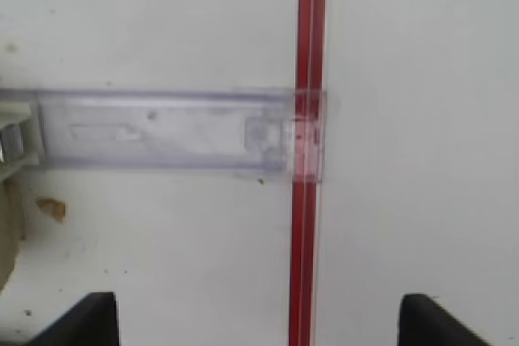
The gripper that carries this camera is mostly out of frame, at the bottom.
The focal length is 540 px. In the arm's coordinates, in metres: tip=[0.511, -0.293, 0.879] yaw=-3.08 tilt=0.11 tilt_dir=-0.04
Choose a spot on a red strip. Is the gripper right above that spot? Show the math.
Red strip: at (309, 193)
Going straight down, the gripper lands at: (287, 169)
Offset right in the image ~ 0.009 m
Offset up in the image ~ -0.011 m
Image right, in the arm's axes = (cos(yaw), sin(yaw)) = (cos(-3.08), sin(-3.08)) = (-0.998, -0.062)
Image up, in the arm's axes = (-sin(yaw), cos(yaw)) = (0.062, -0.998)
Move = offset right * image right + offset up * image up = 0.009 * (-0.998, -0.062) + (-0.011) * (0.062, -0.998) = (-0.010, 0.010) m
Goal = tip + move = (0.511, -0.293) + (-0.010, 0.010) = (0.501, -0.283) m
Distance to move = sqrt((-0.010)**2 + 0.010**2) = 0.014 m
Lined up (within 0.02 m)? 0.014 < 0.02, so yes
